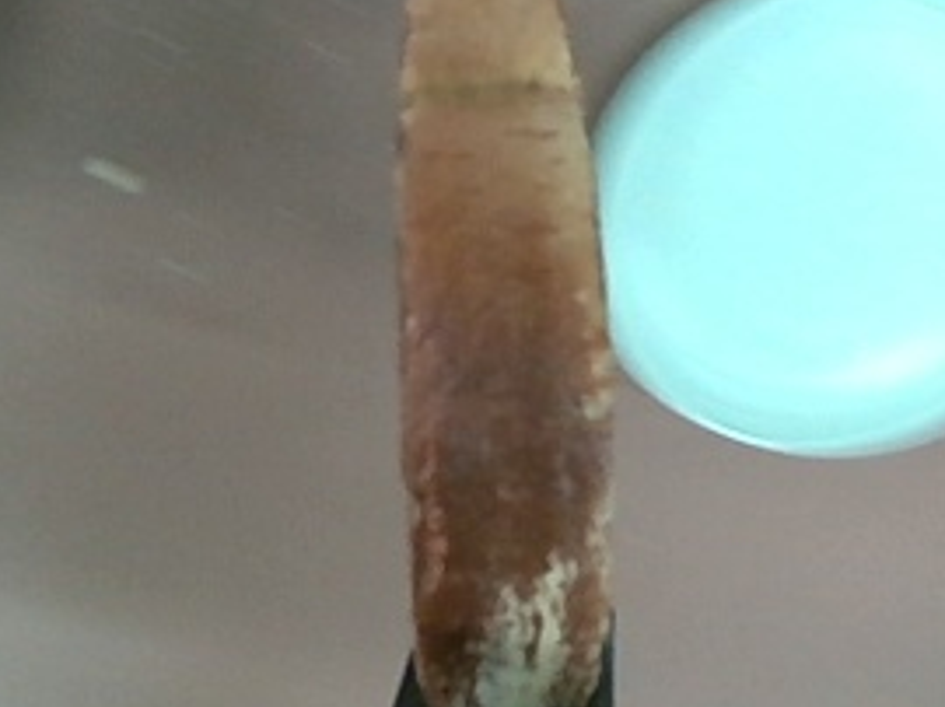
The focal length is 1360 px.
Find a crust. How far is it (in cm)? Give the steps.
Pixel: (502, 397)
Edge pixels: (401, 295), (604, 291)
Size in the image = √((604 - 401)² + (295 - 291)²) = 203 px
Real size ≈ 1.7 cm
Depth = focal length · real size / size in the image = 1360 · 1.7 / 203 = 11.4 cm
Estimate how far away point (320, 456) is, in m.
0.54
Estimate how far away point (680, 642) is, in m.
0.60
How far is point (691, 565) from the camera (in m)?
0.58
